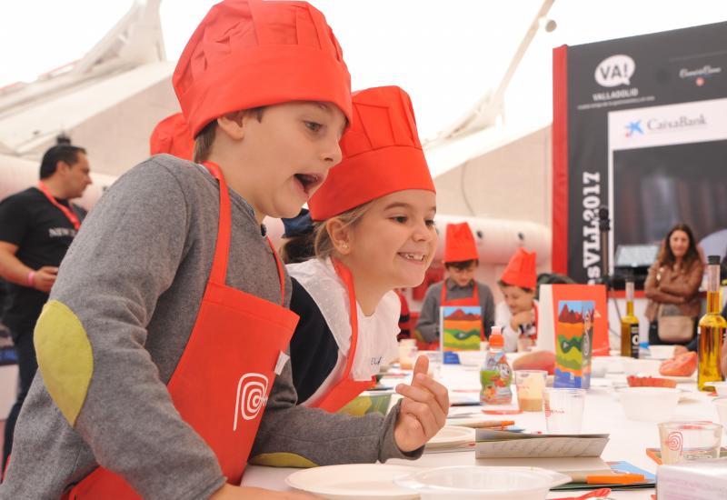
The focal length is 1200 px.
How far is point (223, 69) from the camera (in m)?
2.004
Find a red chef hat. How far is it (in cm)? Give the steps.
Pixel: (374, 155)
Endpoints: (324, 219), (408, 95)
Apparent size = sqrt((408 - 324)**2 + (219 - 95)**2) = 150 px
Actual size ~ 31.2 cm
Distance from the camera = focal length * actual size / apparent size = 1200 * 31.2 / 150 = 249.6 cm
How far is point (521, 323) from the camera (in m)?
4.958
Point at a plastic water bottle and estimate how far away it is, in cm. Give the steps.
Pixel: (496, 373)
Endpoints: (495, 326), (496, 404)
Apparent size = sqrt((496 - 495)**2 + (404 - 326)**2) = 78 px
Actual size ~ 17.2 cm
Distance from the camera = focal length * actual size / apparent size = 1200 * 17.2 / 78 = 264.6 cm
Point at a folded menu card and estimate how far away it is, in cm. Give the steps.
Pixel: (537, 445)
Endpoints: (476, 445), (605, 445)
Apparent size = 605 - 476 = 129 px
Actual size ~ 20.2 cm
Distance from the camera = focal length * actual size / apparent size = 1200 * 20.2 / 129 = 187.9 cm
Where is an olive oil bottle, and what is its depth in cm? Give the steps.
Pixel: (630, 325)
Endpoints: (629, 279), (630, 356)
Apparent size = sqrt((630 - 629)**2 + (356 - 279)**2) = 77 px
Actual size ~ 23.8 cm
Distance from the camera = focal length * actual size / apparent size = 1200 * 23.8 / 77 = 370.9 cm
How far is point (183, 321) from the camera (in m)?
1.801
